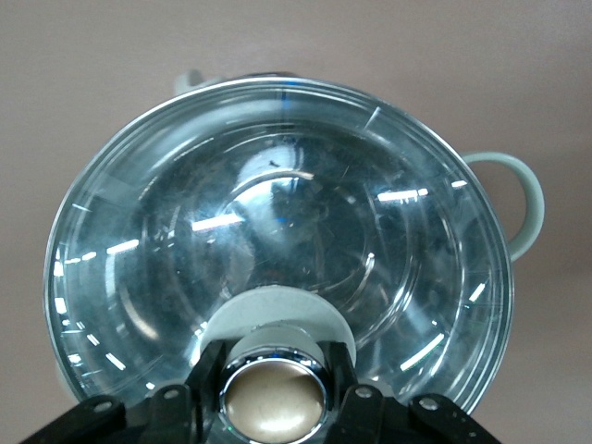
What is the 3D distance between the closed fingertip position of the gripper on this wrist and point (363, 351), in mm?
82

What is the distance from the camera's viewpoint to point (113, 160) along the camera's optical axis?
0.176 m

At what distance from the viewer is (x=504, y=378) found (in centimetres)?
36.8

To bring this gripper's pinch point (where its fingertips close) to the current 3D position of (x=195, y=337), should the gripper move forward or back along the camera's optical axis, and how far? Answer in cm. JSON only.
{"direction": "forward", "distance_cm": 6.4}

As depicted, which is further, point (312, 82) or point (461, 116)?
point (461, 116)

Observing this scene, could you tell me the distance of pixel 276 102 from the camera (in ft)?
0.589

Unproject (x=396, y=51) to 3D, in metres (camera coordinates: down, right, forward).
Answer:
(-0.139, 0.078, 0.284)

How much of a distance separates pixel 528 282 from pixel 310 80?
298mm

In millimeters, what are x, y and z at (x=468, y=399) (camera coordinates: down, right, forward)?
(94, 92, 194)

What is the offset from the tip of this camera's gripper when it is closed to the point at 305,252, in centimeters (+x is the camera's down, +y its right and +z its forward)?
(-4.4, 1.5, 7.4)

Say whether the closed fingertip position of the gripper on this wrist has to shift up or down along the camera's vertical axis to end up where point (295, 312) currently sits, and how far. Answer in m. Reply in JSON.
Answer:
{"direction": "up", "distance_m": 0.025}

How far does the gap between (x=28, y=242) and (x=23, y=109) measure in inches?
4.64

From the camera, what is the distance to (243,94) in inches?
6.84

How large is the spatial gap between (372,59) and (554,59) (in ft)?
0.480

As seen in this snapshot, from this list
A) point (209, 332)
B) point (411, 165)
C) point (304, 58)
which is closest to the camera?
point (209, 332)

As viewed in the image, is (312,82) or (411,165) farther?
(411,165)

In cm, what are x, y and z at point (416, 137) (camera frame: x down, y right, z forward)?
(-4.5, 6.0, 18.1)

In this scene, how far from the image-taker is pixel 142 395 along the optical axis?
206mm

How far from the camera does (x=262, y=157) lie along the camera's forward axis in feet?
0.694

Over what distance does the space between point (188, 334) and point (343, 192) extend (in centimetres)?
13.3

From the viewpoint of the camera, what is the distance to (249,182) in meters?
0.223

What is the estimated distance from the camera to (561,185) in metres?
0.313

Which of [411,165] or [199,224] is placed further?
[199,224]

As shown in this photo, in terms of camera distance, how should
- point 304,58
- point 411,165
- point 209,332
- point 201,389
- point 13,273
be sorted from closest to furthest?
1. point 201,389
2. point 209,332
3. point 411,165
4. point 304,58
5. point 13,273

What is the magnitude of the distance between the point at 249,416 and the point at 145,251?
0.123 meters

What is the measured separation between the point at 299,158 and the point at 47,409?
38.9 centimetres

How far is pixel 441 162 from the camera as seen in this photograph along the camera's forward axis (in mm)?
184
